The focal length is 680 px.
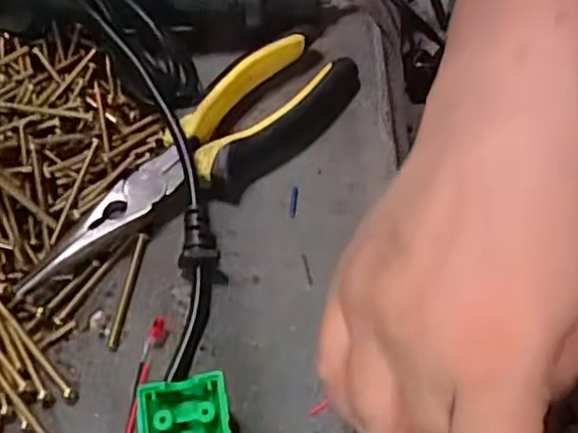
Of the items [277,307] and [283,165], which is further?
[283,165]

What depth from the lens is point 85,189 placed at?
0.329 meters

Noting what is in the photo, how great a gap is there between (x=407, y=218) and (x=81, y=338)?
16.6 centimetres

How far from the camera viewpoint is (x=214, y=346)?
28.9cm

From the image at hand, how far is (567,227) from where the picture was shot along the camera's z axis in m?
0.180

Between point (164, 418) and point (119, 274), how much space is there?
0.086 m

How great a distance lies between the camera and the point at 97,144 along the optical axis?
33.3 centimetres

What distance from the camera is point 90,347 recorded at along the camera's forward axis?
0.294m

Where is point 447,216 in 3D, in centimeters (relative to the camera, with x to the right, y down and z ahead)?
(4.6, 0.0, 19.4)

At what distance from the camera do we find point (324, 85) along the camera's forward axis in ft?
1.129

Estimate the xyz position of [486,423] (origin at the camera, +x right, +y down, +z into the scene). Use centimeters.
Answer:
(5.1, 5.4, 17.4)

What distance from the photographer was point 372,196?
1.084 feet

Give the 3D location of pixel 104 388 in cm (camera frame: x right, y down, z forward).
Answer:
(-7.7, 7.2, 28.6)

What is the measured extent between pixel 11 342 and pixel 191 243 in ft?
0.278

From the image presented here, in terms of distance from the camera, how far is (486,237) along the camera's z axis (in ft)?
0.600

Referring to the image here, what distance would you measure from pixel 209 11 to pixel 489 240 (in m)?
0.239

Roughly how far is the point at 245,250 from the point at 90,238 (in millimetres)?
70

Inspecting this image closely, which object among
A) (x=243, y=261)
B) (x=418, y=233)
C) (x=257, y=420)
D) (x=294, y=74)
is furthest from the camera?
(x=294, y=74)

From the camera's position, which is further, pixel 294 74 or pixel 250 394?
pixel 294 74

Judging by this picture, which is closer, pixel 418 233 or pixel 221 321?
pixel 418 233

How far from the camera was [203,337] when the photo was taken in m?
0.291

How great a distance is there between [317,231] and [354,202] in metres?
0.024

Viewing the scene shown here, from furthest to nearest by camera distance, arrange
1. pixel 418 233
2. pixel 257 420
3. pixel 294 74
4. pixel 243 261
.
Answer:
1. pixel 294 74
2. pixel 243 261
3. pixel 257 420
4. pixel 418 233
